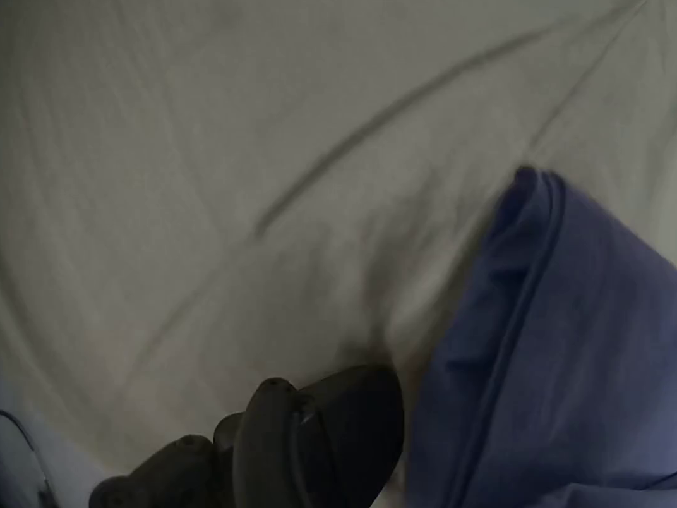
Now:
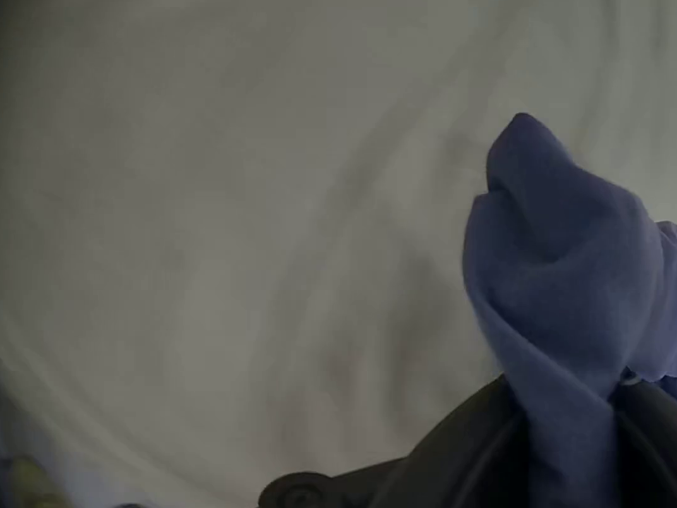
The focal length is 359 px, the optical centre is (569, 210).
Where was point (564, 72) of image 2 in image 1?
[662, 81]
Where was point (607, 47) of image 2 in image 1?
out of view
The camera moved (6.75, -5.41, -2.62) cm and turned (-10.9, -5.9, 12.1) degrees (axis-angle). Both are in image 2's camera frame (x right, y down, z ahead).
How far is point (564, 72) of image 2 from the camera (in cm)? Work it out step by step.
Same point in image 1: (662, 81)
Lens distortion: too large to triangulate
Depth by eye ≈ 23.7 cm
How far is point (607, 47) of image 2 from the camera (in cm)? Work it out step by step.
Same point in image 1: out of view, so can't triangulate
Depth by eye ≈ 27.0 cm
